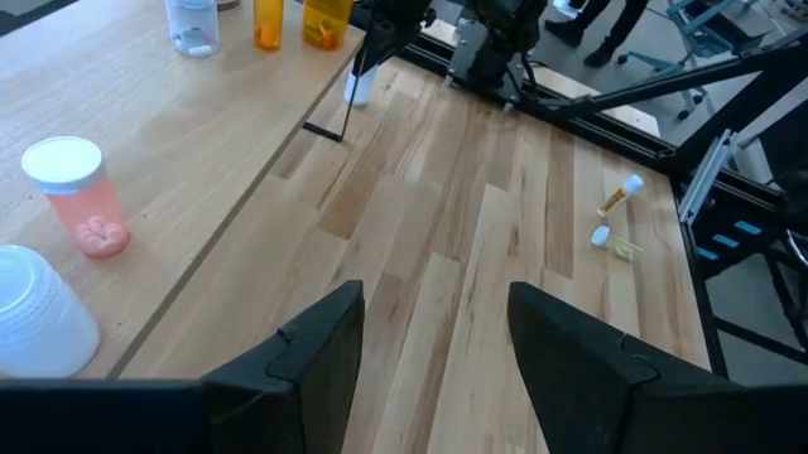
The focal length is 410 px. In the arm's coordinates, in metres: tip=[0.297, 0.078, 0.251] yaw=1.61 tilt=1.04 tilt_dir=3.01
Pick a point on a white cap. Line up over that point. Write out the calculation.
White cap: pixel (63, 159)
Spot straight below the gripper: below the picture
Offset right in the picture ~ -0.141 m
Offset up in the picture ~ 0.072 m
Picture right, in the arm's axes = (cos(yaw), sin(yaw)) = (cos(1.61), sin(1.61)) = (-0.039, 0.999)
Picture up, in the arm's axes = (-sin(yaw), cos(yaw)) = (-0.999, -0.039)
Move = offset right * picture right + offset up * picture up = -0.141 * (-0.039, 0.999) + 0.072 * (-0.999, -0.039) = (-0.066, -0.144) m
Target = tip + move = (0.297, 0.078) + (-0.066, -0.144) = (0.231, -0.066) m
Distance to move = sqrt((-0.066)**2 + (-0.144)**2) = 0.158 m
Lined up before moving (within 0.02 m)? 0.158 >= 0.02, so no
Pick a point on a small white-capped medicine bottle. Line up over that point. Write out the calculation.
Small white-capped medicine bottle: pixel (197, 44)
Spot straight below the gripper: below the picture
Offset right in the picture ~ -0.149 m
Offset up in the picture ~ 0.253 m
Picture right, in the arm's axes = (cos(yaw), sin(yaw)) = (cos(1.61), sin(1.61)) = (-0.039, 0.999)
Picture up, in the arm's axes = (-sin(yaw), cos(yaw)) = (-0.999, -0.039)
Move = offset right * picture right + offset up * picture up = -0.149 * (-0.039, 0.999) + 0.253 * (-0.999, -0.039) = (-0.247, -0.159) m
Target = tip + move = (0.297, 0.078) + (-0.247, -0.159) = (0.050, -0.081) m
Distance to move = sqrt((-0.247)**2 + (-0.159)**2) = 0.294 m
Lined up before moving (within 0.02 m)? 0.294 >= 0.02, so no
